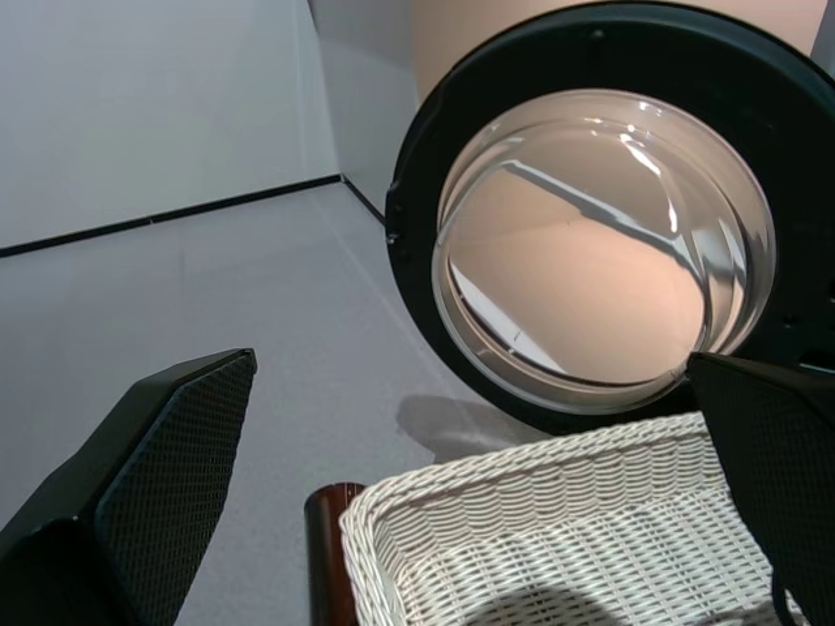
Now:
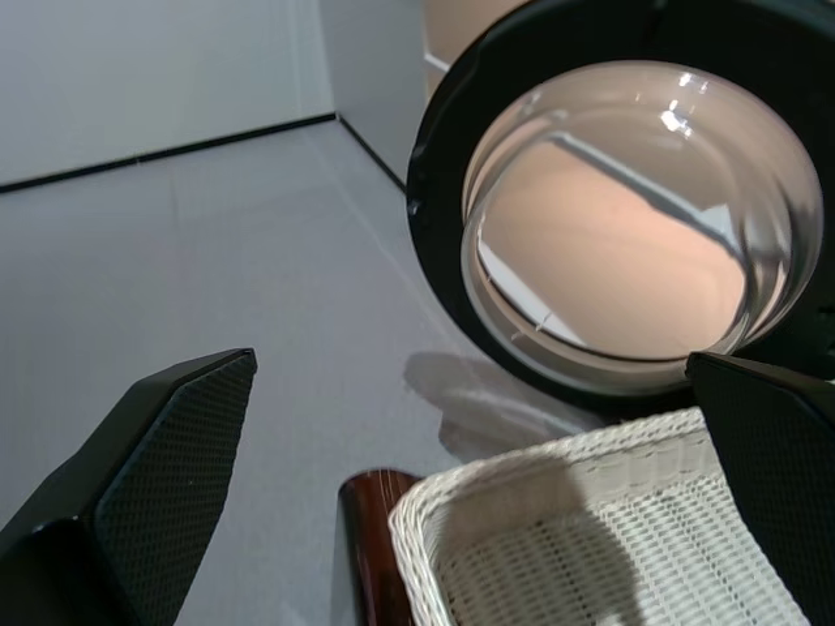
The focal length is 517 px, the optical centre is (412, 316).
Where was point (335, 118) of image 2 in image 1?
[340, 179]
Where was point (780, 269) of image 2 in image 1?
[736, 284]
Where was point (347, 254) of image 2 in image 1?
[346, 304]
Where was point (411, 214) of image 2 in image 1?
[389, 244]
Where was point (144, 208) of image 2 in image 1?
[153, 262]
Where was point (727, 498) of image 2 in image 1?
[704, 514]
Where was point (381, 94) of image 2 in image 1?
[380, 154]
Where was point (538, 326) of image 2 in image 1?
[511, 349]
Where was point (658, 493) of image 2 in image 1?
[631, 508]
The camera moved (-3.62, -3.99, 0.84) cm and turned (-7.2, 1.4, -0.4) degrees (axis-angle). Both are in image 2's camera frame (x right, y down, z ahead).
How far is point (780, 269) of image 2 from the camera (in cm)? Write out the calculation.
Match in image 1: (736, 284)
Lens distortion: small
Without the rotation = (736, 284) rotated by (7.2, -1.4, 0.4) degrees = (724, 221)
Parallax in x = 724 − 780 = -56 px
Pixels from centre = 724 − 412 = 312 px
Depth = (focal length × move right − pixels from centre × move ahead) ÷ parallax = (517 × (-3.62) − 312 × 0.84) ÷ (-56) = (-1871.54 − 262.08) ÷ (-56) = -2133.62 ÷ (-56) = 38.1 cm
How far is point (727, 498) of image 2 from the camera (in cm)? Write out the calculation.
Match in image 1: (704, 514)
Lens distortion: small
Without the rotation = (704, 514) rotated by (7.2, -1.4, 0.4) degrees = (676, 442)
Parallax in y = 442 − 498 = -56 px
Pixels from centre = 442 − 316 = 126 px
Depth = (focal length × move down − pixels from centre × move ahead) ÷ parallax = (517 × (-3.99) − 126 × 0.84) ÷ (-56) = (-2062.83 − 105.84) ÷ (-56) = -2168.67 ÷ (-56) = 38.7 cm
